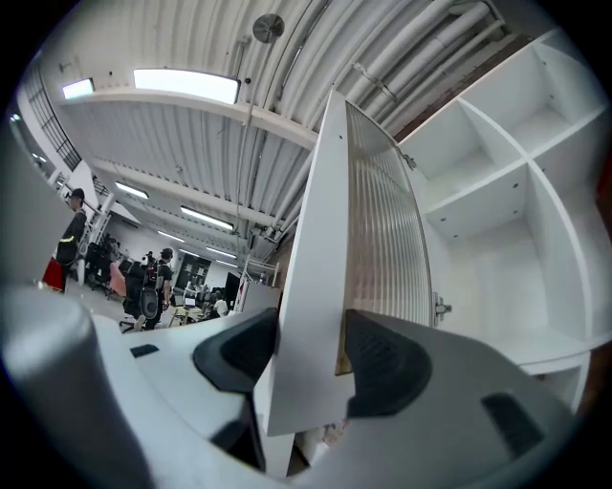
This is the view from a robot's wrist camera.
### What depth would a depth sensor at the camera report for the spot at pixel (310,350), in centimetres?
8.6cm

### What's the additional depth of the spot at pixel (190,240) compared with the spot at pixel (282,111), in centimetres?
265.3cm

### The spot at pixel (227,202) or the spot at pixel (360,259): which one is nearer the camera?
The spot at pixel (360,259)

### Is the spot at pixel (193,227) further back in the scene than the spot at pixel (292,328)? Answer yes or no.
Yes

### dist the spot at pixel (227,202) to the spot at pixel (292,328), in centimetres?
308.8cm

